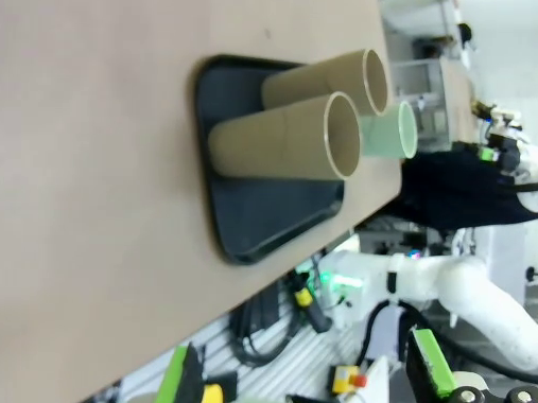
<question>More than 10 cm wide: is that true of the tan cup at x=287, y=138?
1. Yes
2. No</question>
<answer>2</answer>
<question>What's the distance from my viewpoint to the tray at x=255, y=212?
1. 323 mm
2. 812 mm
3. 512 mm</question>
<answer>3</answer>
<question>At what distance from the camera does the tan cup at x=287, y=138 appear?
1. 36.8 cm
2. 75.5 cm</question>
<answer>1</answer>
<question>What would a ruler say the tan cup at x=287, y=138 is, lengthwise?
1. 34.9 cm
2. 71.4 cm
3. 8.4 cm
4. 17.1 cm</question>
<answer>4</answer>
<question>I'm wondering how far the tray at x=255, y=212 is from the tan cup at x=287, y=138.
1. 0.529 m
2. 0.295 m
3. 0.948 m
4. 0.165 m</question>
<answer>4</answer>
